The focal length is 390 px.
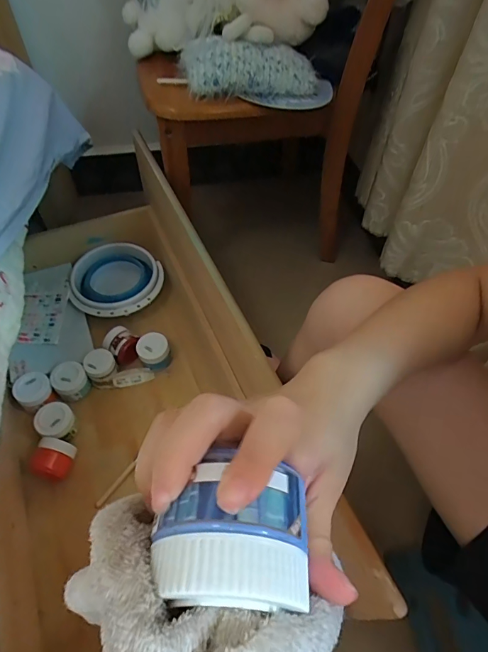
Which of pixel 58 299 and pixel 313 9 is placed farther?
pixel 58 299

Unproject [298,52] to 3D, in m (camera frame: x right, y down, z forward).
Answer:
(0.090, -0.453, 0.655)

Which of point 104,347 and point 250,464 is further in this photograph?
point 104,347

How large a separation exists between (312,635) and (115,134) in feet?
3.532

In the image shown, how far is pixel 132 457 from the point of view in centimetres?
70.7

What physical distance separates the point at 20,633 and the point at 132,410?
1.160ft

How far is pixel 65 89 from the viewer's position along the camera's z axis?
905 millimetres

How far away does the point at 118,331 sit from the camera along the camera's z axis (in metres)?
0.792

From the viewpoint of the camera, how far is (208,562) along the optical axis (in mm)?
133

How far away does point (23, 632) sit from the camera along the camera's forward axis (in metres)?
0.489

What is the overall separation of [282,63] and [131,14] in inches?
12.42

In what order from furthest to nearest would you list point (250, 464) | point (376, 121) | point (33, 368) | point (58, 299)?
point (376, 121), point (58, 299), point (33, 368), point (250, 464)

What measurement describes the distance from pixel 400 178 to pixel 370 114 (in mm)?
298

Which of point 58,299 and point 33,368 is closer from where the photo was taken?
point 33,368

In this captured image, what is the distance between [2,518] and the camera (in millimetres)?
575

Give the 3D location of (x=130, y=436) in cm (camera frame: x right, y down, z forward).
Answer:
(-20.9, 20.4, 73.1)

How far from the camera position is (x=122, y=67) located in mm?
829

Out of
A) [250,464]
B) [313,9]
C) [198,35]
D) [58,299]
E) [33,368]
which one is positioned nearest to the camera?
[250,464]

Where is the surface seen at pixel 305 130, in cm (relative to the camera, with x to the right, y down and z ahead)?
(11.6, -36.9, 74.7)

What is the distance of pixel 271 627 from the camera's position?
129 mm

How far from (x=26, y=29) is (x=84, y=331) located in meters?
0.638

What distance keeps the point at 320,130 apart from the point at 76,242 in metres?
0.569

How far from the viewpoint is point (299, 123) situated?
28.15 inches
